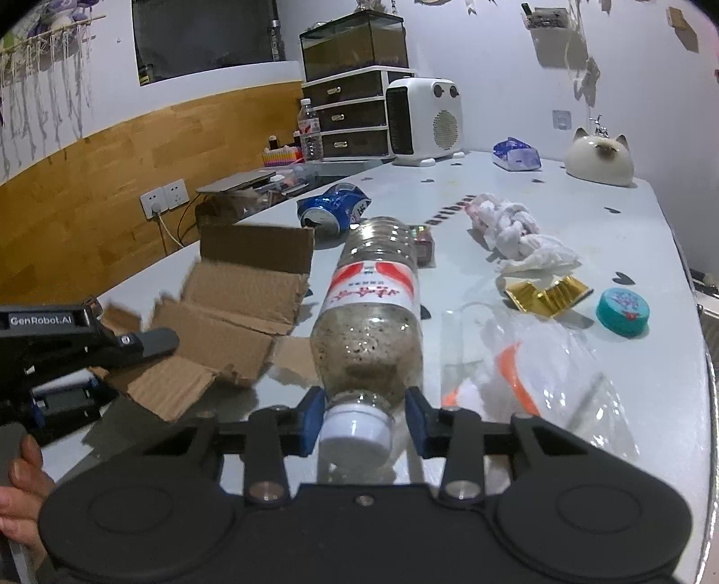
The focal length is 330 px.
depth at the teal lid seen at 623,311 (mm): 202
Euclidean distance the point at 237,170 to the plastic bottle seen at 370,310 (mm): 1197
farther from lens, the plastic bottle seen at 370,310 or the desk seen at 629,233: desk
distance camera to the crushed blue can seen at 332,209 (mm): 388
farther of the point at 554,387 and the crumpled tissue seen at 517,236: crumpled tissue seen at 517,236
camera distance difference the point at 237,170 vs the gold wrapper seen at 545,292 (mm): 869
